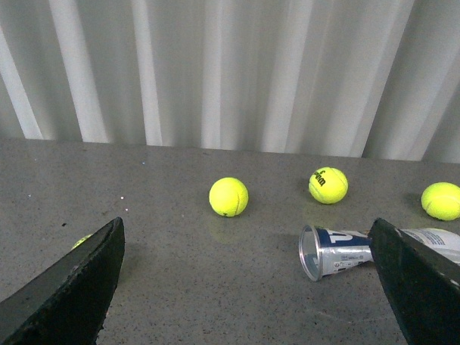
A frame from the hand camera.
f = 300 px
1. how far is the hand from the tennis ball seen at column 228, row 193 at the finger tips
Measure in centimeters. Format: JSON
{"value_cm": 39.8}
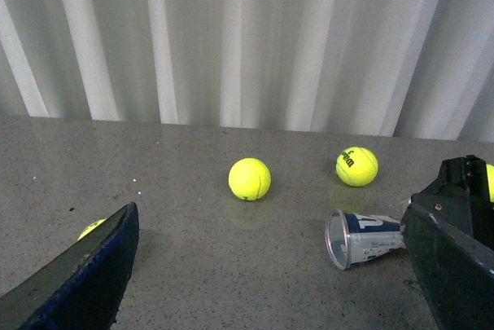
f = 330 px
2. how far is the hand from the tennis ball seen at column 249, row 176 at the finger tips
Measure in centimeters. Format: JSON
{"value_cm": 39.7}
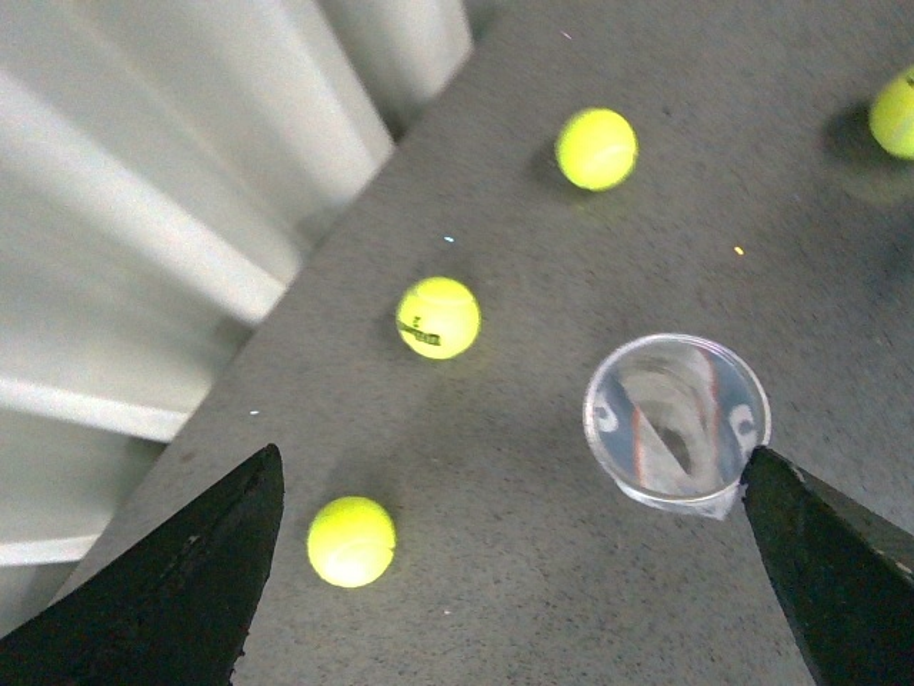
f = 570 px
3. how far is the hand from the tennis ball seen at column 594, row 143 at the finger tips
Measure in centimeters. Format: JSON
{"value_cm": 44.2}
